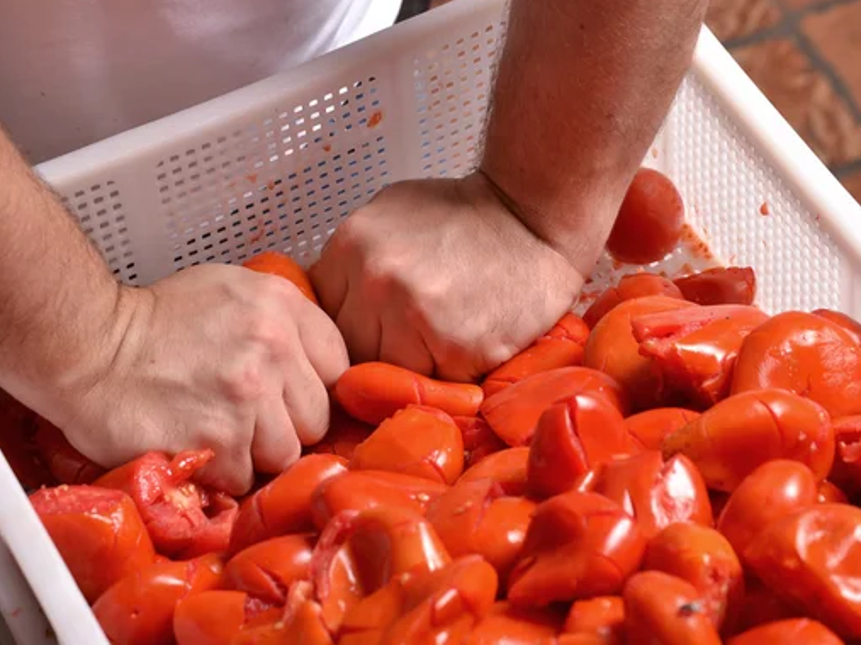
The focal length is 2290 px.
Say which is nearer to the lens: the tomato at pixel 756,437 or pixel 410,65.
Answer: tomato at pixel 756,437
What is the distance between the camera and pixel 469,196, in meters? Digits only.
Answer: 1.071
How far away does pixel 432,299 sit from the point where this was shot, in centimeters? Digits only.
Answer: 103.4
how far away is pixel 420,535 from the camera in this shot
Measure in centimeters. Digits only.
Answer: 88.5
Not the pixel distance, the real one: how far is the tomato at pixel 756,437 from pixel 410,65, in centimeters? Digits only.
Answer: 30.5
